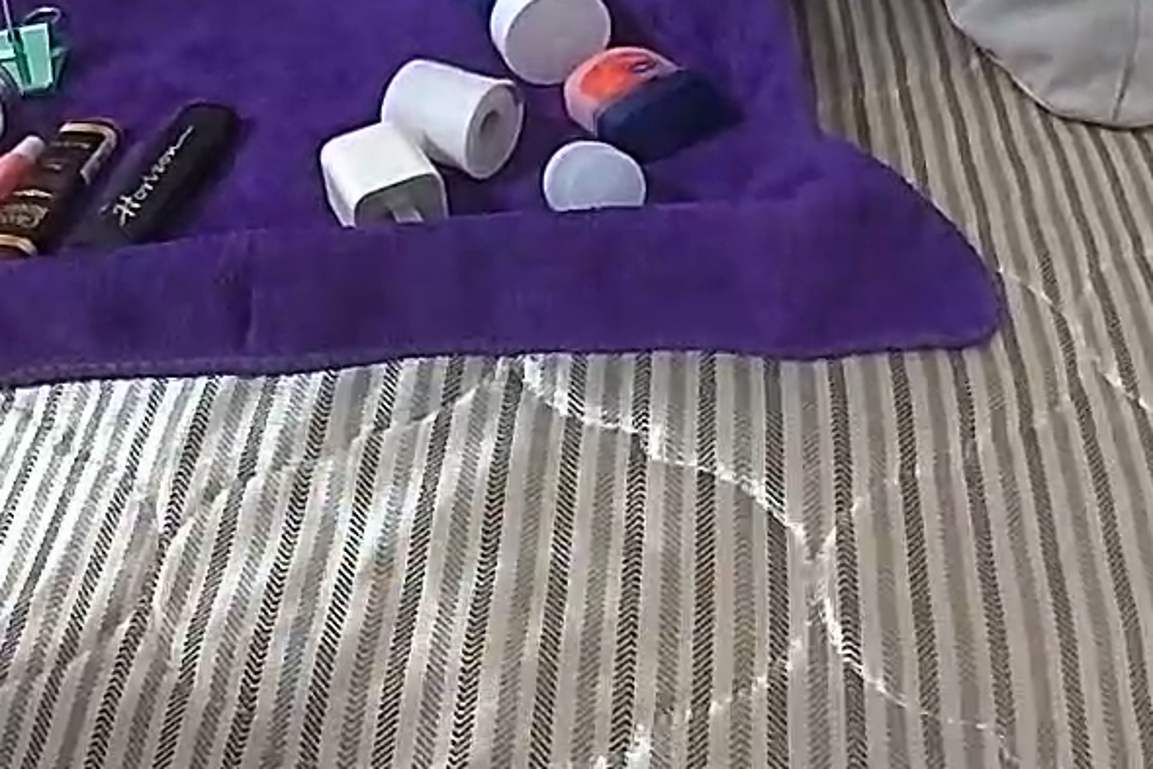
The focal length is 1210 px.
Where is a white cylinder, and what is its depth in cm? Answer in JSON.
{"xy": [459, 112], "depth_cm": 32.5}
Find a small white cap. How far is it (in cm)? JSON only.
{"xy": [590, 173], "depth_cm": 30.9}
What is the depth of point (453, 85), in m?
0.329
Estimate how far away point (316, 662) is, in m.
0.252
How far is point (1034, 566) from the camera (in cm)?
25.5
